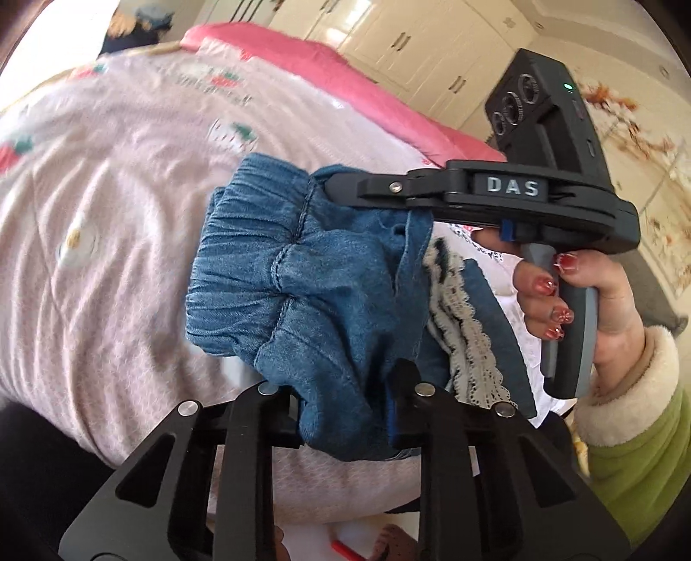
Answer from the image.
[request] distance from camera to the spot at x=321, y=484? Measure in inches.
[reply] 4.7 in
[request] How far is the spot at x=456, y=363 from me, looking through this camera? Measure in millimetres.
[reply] 196 mm
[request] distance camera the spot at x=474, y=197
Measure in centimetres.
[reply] 8.9 cm
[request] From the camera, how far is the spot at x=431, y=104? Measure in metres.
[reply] 2.367 m
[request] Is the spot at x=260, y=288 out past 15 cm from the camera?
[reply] no
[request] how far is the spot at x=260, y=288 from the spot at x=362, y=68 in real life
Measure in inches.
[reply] 112.4 in
